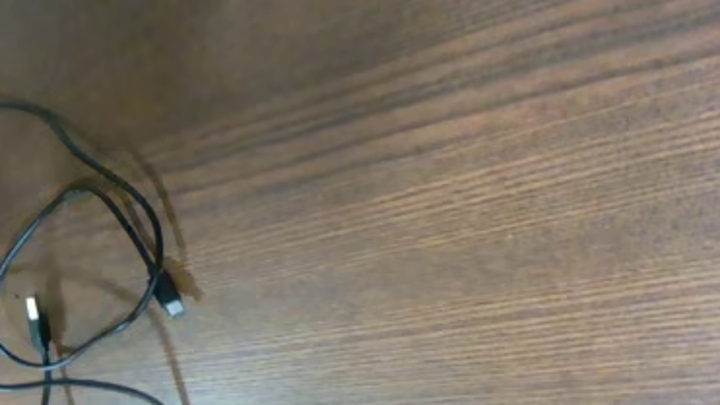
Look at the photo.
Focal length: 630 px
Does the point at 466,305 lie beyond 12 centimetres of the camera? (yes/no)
yes
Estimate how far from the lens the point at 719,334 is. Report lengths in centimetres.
20.7 centimetres
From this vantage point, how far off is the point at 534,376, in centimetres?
23.3 centimetres
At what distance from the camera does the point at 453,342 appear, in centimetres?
24.4 centimetres
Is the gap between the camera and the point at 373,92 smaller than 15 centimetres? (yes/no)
no
